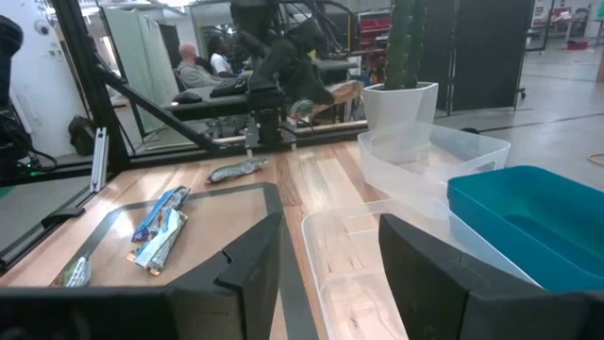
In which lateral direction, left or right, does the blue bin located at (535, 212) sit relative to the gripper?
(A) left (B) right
B
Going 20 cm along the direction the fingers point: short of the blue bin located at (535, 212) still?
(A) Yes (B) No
A
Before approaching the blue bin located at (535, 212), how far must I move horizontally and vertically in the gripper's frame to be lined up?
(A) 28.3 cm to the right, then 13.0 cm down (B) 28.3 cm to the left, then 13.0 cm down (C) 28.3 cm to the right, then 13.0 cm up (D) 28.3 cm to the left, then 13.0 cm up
A
